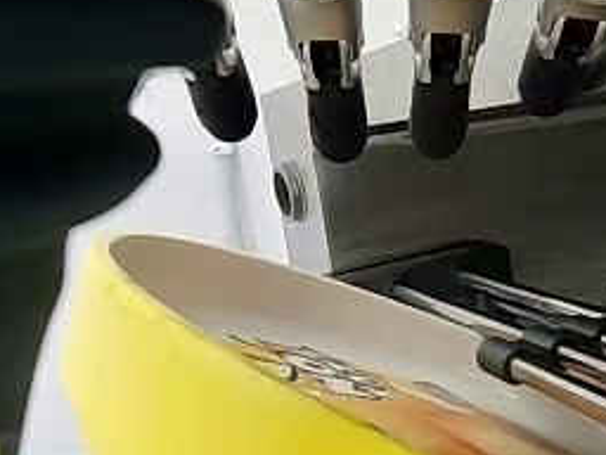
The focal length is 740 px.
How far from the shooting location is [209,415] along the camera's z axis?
100 millimetres

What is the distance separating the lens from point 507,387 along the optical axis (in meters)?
0.210

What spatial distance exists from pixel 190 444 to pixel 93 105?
0.056m

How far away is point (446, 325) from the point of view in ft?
0.750

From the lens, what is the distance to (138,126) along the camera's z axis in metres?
0.068

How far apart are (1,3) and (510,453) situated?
11.8 centimetres

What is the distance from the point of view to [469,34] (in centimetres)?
14.8

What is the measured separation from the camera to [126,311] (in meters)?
0.119

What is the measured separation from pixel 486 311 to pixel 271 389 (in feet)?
0.530

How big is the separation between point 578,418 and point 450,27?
11.4 cm

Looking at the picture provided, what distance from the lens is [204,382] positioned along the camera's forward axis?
102 mm

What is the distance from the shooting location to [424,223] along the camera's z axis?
0.317 m

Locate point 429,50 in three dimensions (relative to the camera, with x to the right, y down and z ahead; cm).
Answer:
(2.6, -3.6, 15.5)

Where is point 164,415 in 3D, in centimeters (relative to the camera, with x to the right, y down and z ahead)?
(-1.9, 2.7, 10.6)

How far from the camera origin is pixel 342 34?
15.3 cm

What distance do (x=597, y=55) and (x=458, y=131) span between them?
0.039 metres

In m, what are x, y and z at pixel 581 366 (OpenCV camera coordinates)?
(0.071, 0.036, 0.183)
